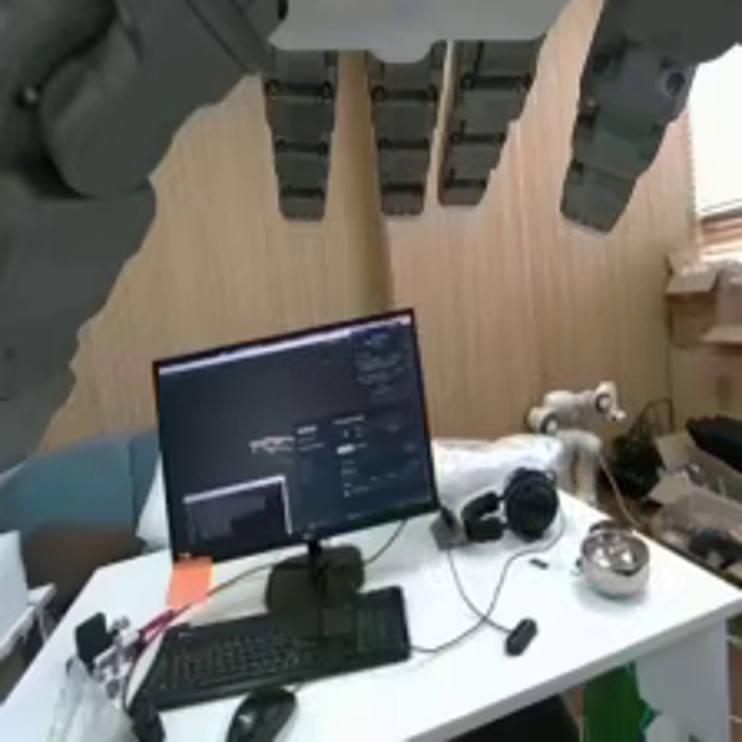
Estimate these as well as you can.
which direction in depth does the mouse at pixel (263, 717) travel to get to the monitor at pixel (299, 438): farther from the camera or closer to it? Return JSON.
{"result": "farther"}

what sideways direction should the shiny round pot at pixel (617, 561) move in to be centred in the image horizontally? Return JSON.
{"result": "left"}

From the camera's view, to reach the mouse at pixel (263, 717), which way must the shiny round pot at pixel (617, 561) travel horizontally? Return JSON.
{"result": "left"}

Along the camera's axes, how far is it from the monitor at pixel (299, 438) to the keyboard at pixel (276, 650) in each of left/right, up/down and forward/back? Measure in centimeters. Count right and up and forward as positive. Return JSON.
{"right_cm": -0.9, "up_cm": -24.5, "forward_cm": -18.1}

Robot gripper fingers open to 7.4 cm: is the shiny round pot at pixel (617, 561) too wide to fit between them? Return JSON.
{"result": true}

